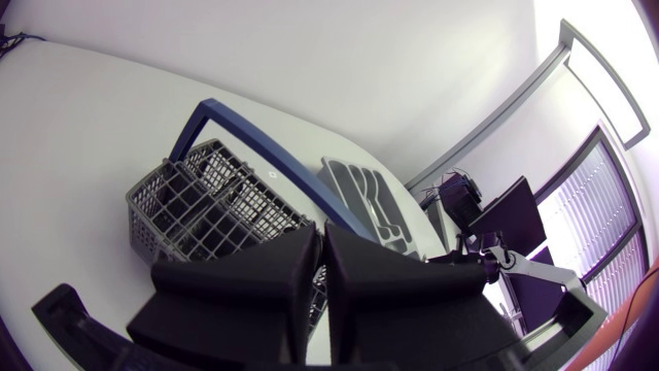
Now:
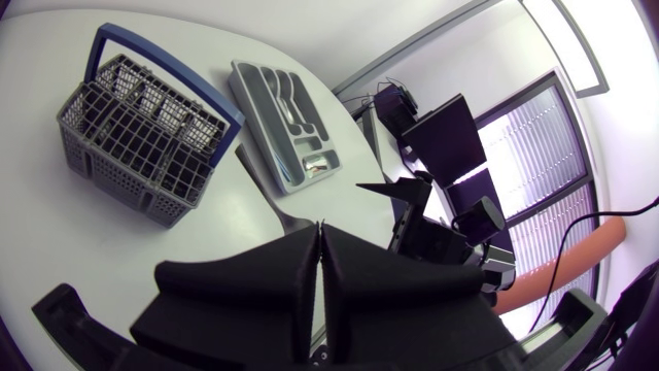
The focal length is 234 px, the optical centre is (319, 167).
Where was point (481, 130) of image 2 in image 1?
[540, 205]
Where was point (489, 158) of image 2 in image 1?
[548, 233]
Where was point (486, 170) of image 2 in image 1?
[546, 248]
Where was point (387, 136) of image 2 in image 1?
[454, 228]
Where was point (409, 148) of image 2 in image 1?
[473, 238]
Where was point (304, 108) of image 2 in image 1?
[387, 208]
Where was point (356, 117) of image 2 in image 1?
[424, 210]
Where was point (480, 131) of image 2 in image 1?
[539, 207]
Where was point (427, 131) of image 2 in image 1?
[493, 218]
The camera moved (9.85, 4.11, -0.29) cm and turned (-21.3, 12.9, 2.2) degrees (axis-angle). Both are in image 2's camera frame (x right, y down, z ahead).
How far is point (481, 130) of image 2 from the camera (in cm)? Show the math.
Match in image 1: (540, 205)
Lens distortion: too large to triangulate
Depth: about 203.2 cm
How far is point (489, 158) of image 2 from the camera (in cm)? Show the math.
Match in image 1: (548, 233)
Lens distortion: too large to triangulate
Depth: about 203.7 cm
